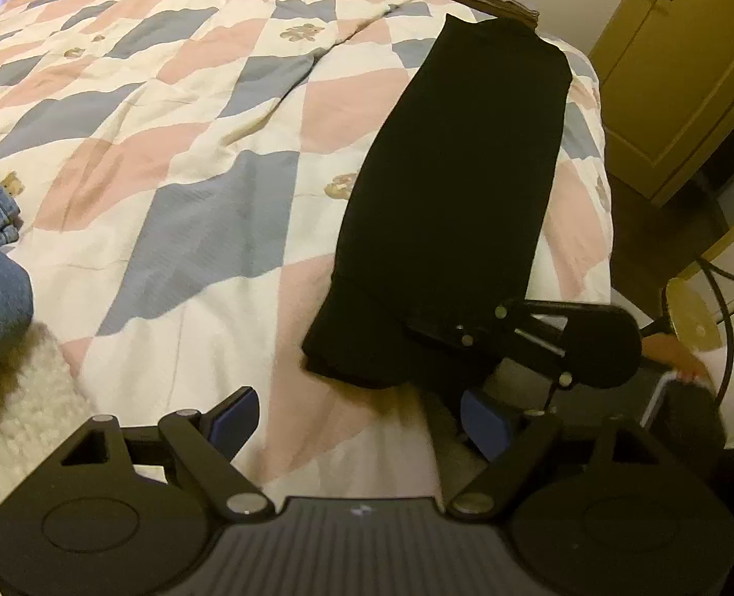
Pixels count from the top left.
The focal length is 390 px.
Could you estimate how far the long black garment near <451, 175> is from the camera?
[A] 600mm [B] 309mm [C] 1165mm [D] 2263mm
B
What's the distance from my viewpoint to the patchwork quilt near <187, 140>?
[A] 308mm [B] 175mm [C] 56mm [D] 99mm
A
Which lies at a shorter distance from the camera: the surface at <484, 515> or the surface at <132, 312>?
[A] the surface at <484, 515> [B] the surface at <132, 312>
A
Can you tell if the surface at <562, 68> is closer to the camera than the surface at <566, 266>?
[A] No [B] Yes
A
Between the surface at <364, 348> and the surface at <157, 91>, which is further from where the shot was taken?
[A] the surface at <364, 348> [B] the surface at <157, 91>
B
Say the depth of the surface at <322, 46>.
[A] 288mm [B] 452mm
B
